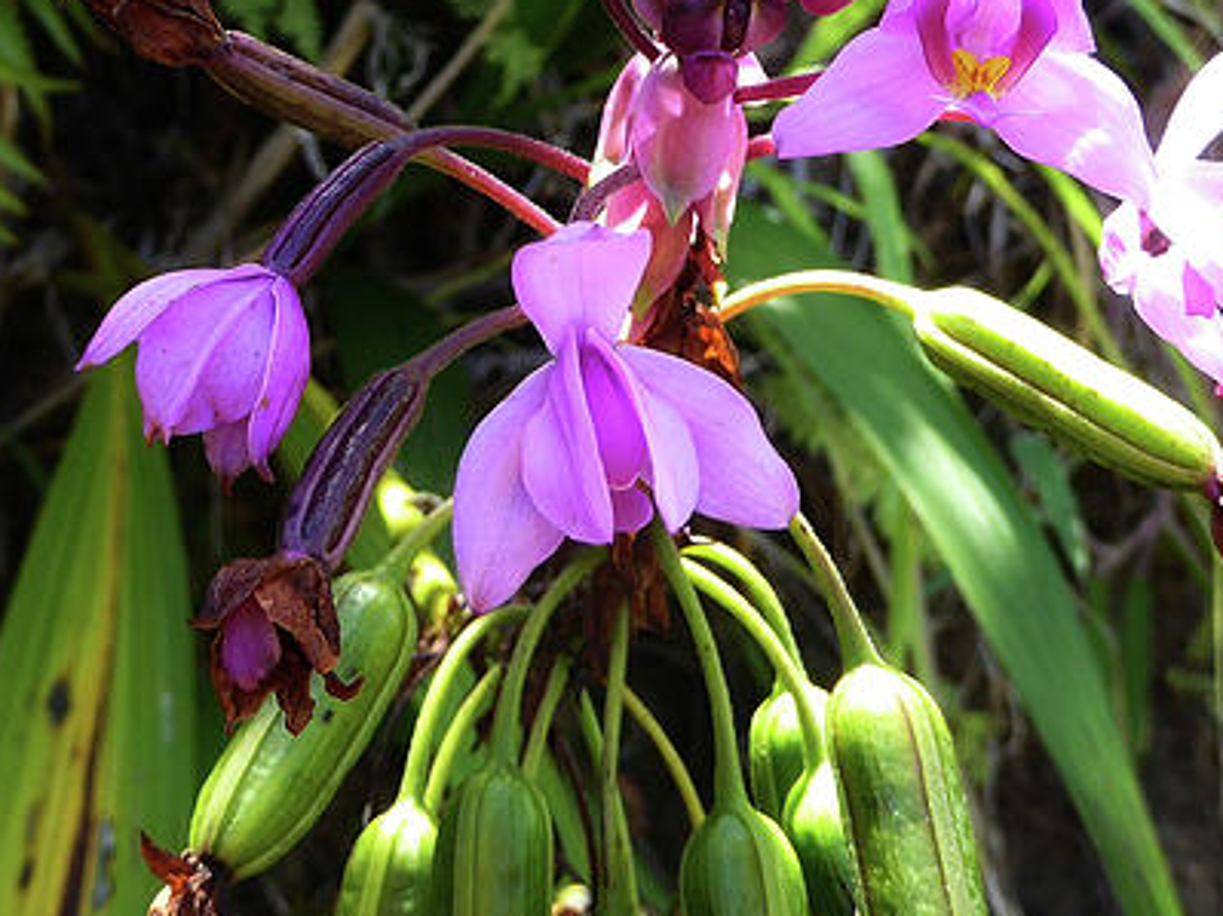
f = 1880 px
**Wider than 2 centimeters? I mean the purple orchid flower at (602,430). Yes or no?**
yes

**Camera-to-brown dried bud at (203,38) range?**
approx. 16.6 centimeters

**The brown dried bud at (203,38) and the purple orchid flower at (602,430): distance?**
approx. 5.1 centimeters

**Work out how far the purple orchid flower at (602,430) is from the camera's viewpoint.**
approx. 14.8 centimeters

